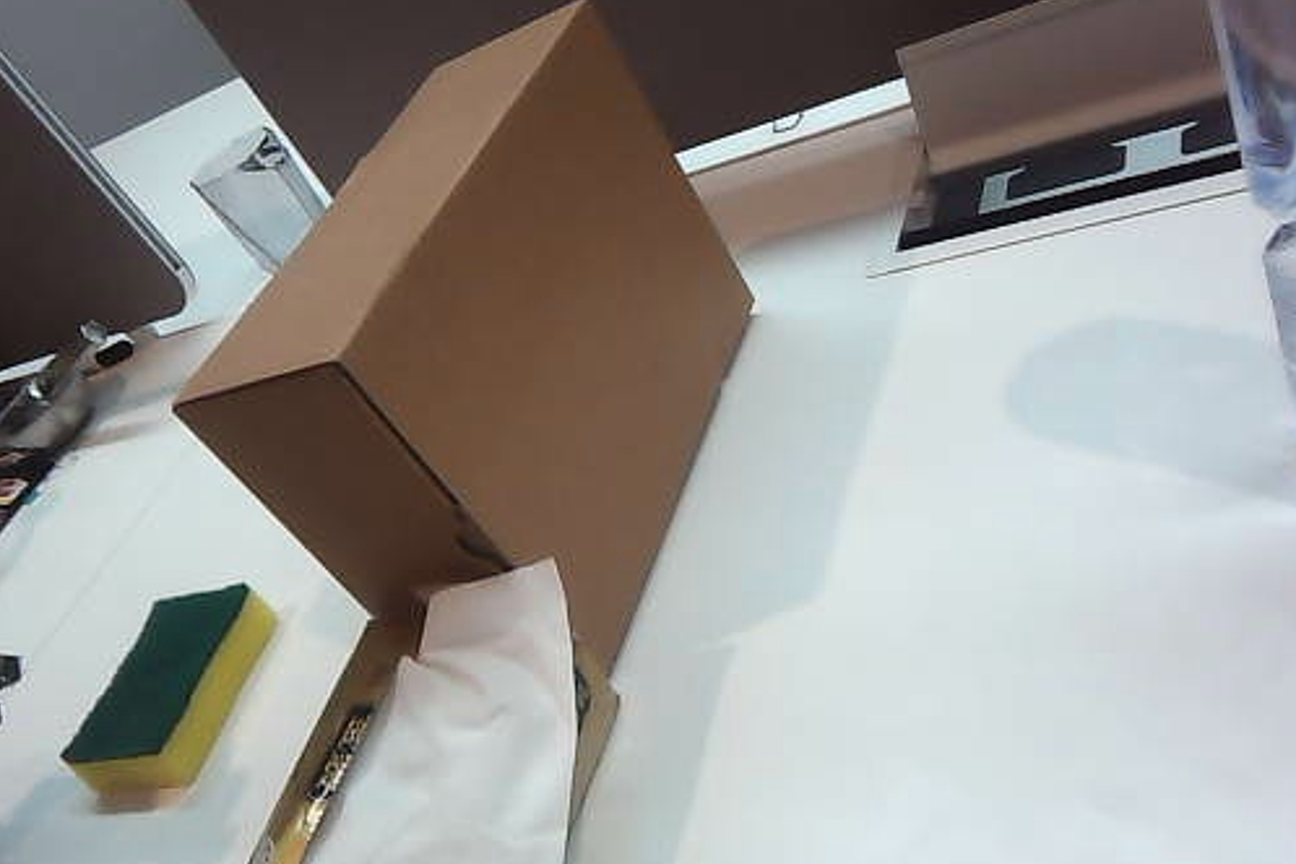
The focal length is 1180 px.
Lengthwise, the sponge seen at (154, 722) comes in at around 4.6 in.
